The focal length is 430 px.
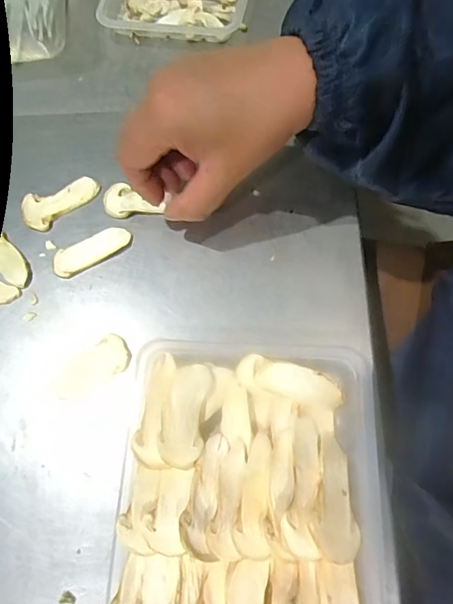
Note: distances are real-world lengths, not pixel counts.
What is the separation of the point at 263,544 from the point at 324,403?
8.7 centimetres

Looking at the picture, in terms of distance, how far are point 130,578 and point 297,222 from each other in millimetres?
255

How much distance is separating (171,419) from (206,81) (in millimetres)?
193

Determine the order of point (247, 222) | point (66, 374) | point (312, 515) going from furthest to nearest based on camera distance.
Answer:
point (247, 222)
point (66, 374)
point (312, 515)

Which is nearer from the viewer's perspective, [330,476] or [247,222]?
[330,476]

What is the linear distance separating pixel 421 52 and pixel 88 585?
0.364 m

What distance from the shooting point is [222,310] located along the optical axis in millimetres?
308

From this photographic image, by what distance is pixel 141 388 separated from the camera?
0.874ft

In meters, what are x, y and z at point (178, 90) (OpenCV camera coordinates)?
(-0.027, -0.117, 0.240)

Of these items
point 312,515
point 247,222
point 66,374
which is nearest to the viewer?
point 312,515

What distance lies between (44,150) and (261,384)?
0.269m

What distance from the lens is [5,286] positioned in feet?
1.049

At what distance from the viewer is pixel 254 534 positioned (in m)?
0.231

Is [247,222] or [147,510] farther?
[247,222]

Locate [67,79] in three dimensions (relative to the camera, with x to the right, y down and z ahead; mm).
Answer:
(-148, -207, 403)

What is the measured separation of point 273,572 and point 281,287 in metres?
0.178

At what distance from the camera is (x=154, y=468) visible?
25.1 centimetres

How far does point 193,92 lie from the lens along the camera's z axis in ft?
0.783

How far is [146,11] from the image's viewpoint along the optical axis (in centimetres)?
41.5

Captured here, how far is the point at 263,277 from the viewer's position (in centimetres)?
32.1

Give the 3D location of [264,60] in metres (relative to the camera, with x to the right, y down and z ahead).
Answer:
(0.021, -0.133, 0.239)

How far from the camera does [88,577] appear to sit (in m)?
0.256

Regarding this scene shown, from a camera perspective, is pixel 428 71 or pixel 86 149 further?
pixel 86 149
